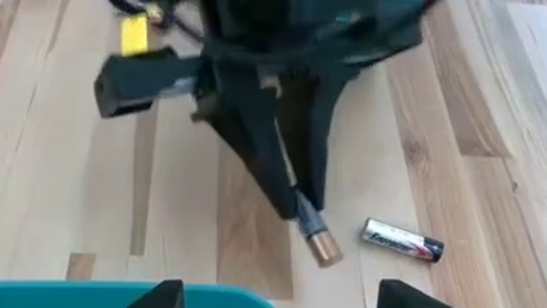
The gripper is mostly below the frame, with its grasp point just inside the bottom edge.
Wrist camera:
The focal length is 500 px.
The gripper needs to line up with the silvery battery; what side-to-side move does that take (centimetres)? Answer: Estimate: 9.5 cm right.
